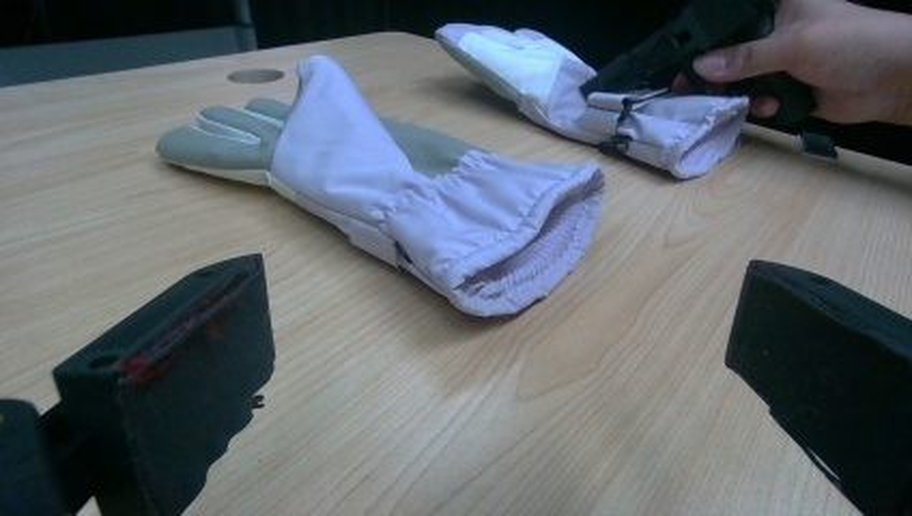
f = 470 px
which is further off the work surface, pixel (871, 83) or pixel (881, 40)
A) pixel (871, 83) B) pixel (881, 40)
B

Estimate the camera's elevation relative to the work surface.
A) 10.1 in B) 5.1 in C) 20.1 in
B

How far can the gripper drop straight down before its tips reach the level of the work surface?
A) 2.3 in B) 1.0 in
A

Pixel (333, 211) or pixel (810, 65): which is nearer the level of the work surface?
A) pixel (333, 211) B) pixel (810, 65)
A

